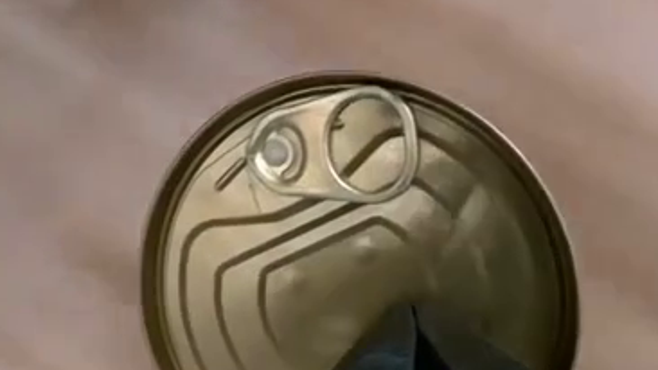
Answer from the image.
Question: Report the depth value at the gold tin at (362,270). Answer in a sentence.
Answer: The camera sees the gold tin at (362,270) at a depth of 0.122 metres.

Question: Which is at a greater distance from the camera, the spot at (238,300) or the spot at (65,176)? Answer in a sentence.
Answer: Comparing the spot at (65,176) and the spot at (238,300), the more distant object is the spot at (65,176).

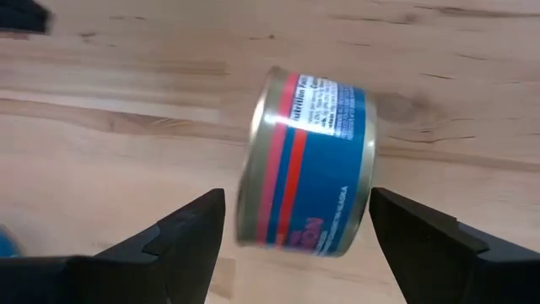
Question: Report the depth value at the blue-and-red tin at (305,160). Answer in a sentence.
Answer: The camera sees the blue-and-red tin at (305,160) at a depth of 0.091 metres.

Question: Which is at a greater distance from the camera, the spot at (117,78) or the spot at (481,171)? Answer in a sentence.
Answer: Comparing the spot at (481,171) and the spot at (117,78), the more distant object is the spot at (117,78).

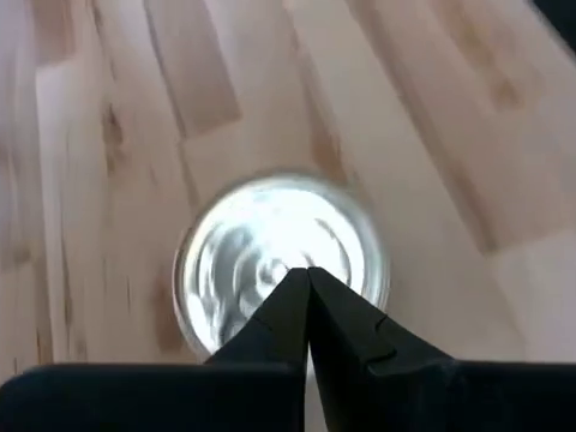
Question: Report the depth value at the spot at (503,94). Answer in a sentence.
Answer: The camera sees the spot at (503,94) at a depth of 0.214 metres.

Question: Which is at a greater distance from the camera, the spot at (5,220) or the spot at (287,335)? Answer in a sentence.
Answer: Comparing the spot at (287,335) and the spot at (5,220), the more distant object is the spot at (5,220).

